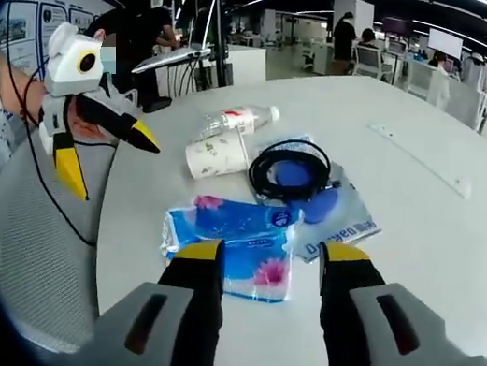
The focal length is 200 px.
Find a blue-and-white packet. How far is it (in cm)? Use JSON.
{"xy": [338, 214], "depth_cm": 22.5}
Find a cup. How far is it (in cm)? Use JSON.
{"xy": [215, 153], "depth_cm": 25.7}
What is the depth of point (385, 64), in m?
2.646
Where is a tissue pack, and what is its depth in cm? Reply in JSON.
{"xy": [232, 242], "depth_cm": 16.7}
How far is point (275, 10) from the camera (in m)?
4.499
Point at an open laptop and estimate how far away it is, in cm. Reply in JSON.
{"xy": [180, 55], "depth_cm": 51.5}
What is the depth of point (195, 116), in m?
0.473
